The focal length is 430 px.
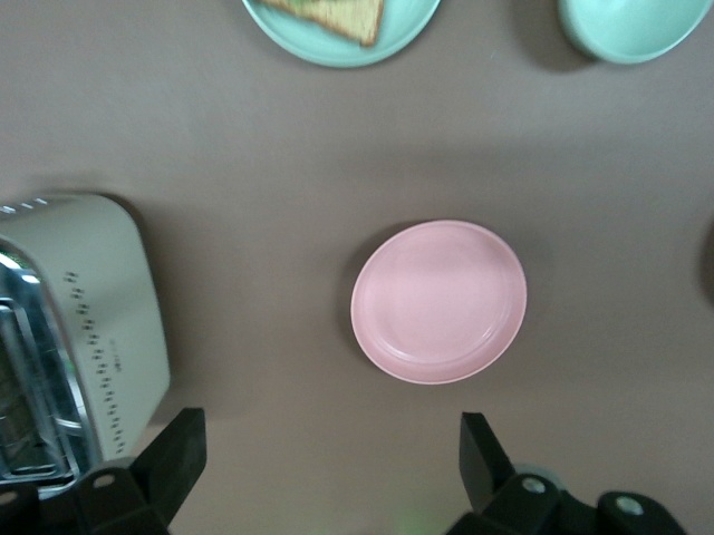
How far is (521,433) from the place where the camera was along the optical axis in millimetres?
576

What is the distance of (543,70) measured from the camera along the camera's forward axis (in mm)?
431

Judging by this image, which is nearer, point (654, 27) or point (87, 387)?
point (87, 387)

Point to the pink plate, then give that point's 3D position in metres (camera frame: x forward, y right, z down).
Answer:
[440, 301], at (0.502, 0.092, 0.034)

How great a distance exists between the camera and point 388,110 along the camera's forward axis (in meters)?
0.433

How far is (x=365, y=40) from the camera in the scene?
0.392m

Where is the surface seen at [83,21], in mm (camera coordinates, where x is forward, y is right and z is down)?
(387, -250, -227)

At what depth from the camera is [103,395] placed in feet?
1.138

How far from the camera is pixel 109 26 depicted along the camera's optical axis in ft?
1.280

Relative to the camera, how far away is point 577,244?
0.495 meters

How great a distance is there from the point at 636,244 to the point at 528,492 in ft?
1.623

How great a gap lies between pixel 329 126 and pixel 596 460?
572 millimetres

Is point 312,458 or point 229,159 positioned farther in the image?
point 312,458

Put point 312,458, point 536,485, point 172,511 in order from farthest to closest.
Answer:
point 312,458 → point 172,511 → point 536,485

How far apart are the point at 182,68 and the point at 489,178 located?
12.80 inches

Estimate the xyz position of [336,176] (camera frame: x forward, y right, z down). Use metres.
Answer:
(0.450, -0.025, -0.100)

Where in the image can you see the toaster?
(79, 334)

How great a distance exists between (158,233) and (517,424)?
49.9 centimetres

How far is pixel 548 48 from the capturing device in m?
0.425
